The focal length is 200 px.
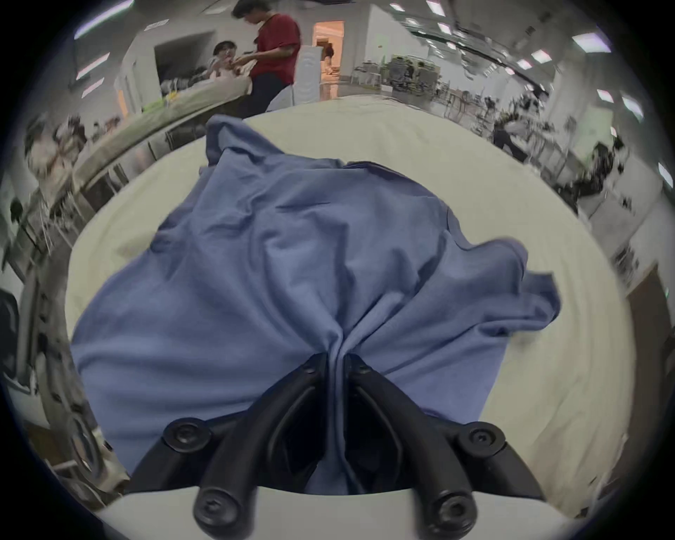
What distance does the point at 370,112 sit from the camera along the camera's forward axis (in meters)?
0.433

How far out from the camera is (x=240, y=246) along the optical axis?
168 mm

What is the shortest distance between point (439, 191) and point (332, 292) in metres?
0.192

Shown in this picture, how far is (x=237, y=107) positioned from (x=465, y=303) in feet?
4.990

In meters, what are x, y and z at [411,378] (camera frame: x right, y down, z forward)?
(0.056, 0.081, 0.130)

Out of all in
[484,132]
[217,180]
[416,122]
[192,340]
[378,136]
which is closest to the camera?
[192,340]

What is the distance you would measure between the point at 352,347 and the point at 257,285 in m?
0.087

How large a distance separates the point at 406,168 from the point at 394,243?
0.473ft

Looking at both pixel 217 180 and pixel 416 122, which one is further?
pixel 416 122

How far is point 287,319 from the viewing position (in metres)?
0.140

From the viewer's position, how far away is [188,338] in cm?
12.7

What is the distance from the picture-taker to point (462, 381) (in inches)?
5.05

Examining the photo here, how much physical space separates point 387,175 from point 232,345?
23.9cm

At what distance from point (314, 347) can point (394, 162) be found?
258 millimetres

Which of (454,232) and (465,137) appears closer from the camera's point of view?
(454,232)

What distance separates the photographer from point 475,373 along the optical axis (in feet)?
0.429

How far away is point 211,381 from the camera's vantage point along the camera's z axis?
4.65 inches

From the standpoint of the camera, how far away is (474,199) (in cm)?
22.5

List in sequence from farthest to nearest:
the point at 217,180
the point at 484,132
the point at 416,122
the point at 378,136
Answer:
the point at 484,132, the point at 416,122, the point at 378,136, the point at 217,180

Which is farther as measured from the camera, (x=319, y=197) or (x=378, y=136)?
(x=378, y=136)

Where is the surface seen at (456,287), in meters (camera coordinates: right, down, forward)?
(0.105, 0.014, 0.155)

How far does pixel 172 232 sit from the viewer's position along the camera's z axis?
6.75 inches

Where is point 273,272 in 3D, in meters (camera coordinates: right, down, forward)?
(-0.050, 0.001, 0.151)
